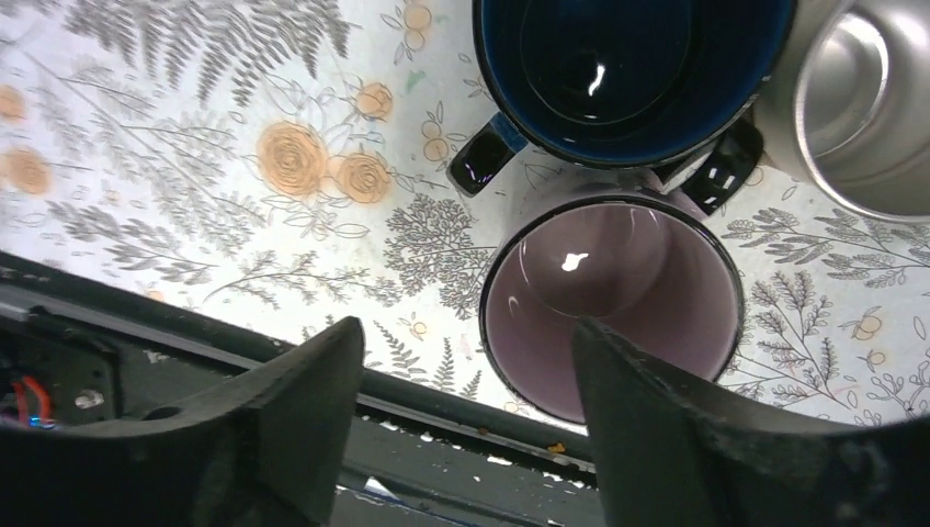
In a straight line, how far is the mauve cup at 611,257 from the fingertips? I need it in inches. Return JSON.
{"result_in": 4.7}
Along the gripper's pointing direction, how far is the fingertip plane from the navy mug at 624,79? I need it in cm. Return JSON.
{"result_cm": 11.6}
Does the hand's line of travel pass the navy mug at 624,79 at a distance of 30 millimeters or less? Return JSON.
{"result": false}
